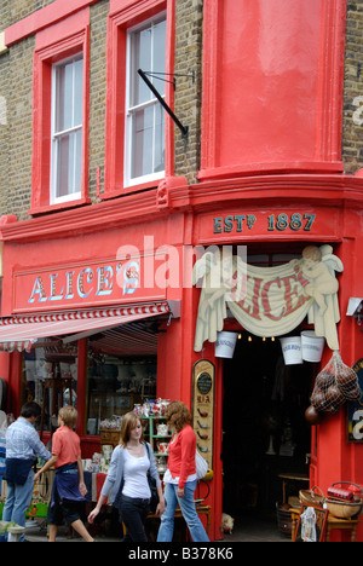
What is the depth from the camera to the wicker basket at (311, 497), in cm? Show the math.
Edges: (298, 497), (324, 497)
True span parallel to the image plane ≈ 30.6 cm
Apparent span = 324 - 298 = 26 px
Focal length ≈ 910 px
Depth = focal length · true span / apparent span = 910 · 30.6 / 26 = 1071.0 cm
